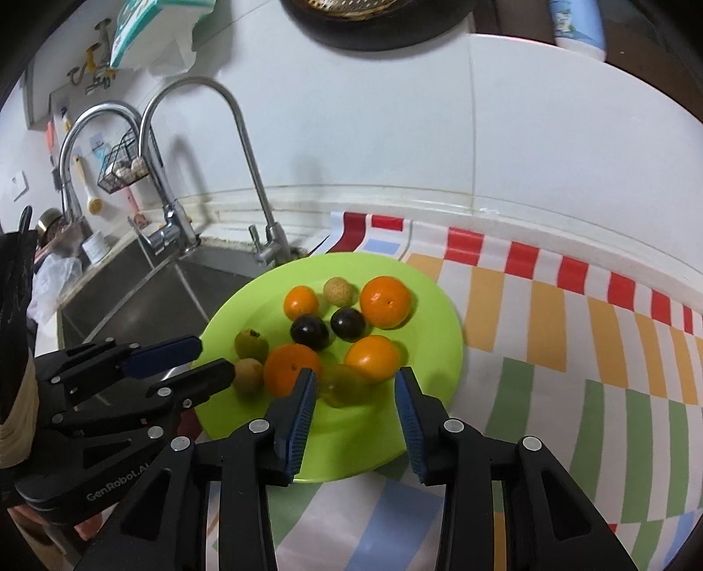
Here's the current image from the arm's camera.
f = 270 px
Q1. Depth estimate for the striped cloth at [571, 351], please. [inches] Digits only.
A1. 6.8

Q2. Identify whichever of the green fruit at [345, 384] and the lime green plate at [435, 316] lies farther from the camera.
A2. lime green plate

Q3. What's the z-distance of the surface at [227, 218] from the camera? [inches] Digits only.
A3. 18.5

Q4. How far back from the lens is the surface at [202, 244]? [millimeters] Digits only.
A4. 460

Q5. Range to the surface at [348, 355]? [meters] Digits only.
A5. 0.178

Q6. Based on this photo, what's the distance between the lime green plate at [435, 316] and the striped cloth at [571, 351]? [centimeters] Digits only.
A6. 12.8

